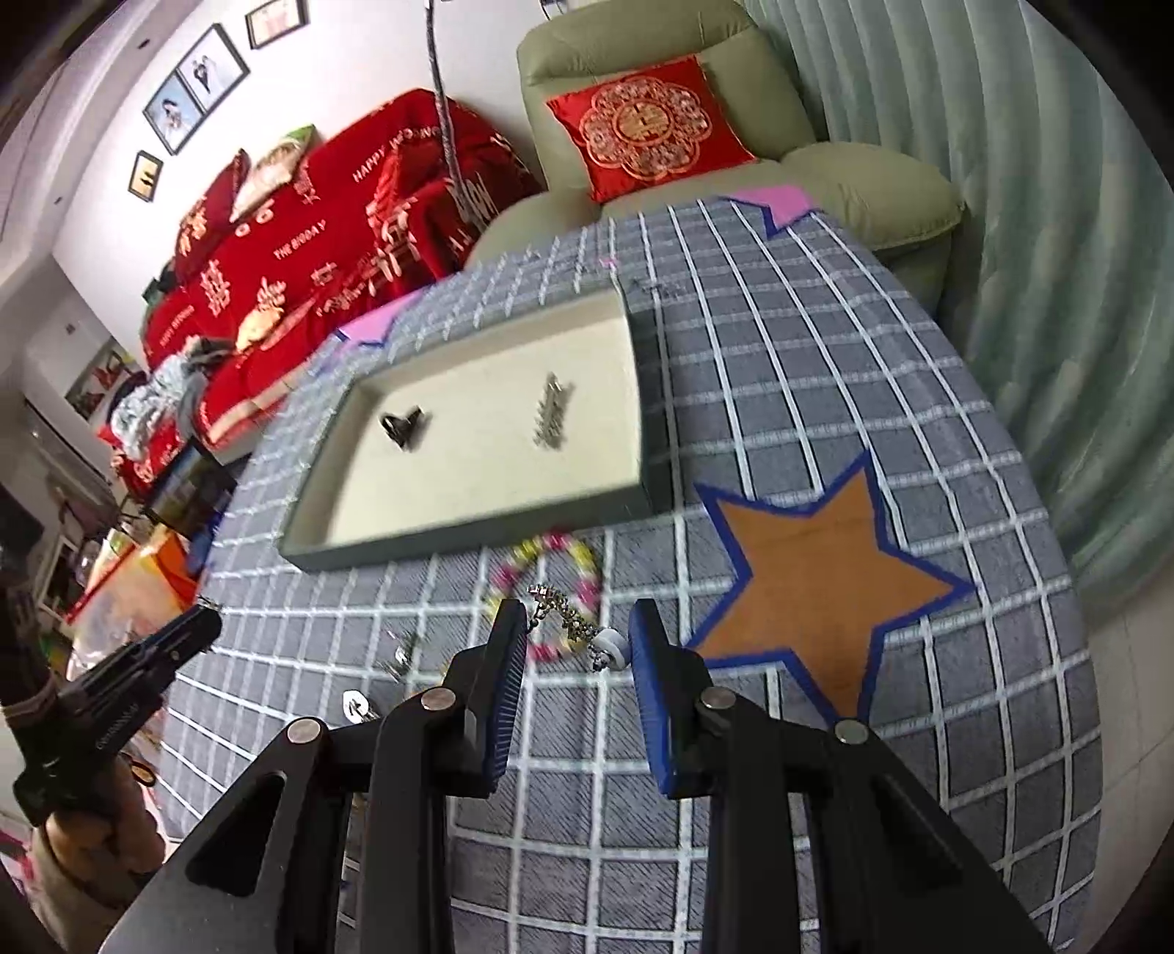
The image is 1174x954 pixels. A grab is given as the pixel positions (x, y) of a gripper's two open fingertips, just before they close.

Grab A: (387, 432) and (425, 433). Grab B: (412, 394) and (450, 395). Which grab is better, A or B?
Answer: A

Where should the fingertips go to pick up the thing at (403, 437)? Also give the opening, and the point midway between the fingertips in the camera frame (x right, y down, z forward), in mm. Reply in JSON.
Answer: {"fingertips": [[376, 451], [442, 412]], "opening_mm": 73, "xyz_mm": [-144, -61, 370]}

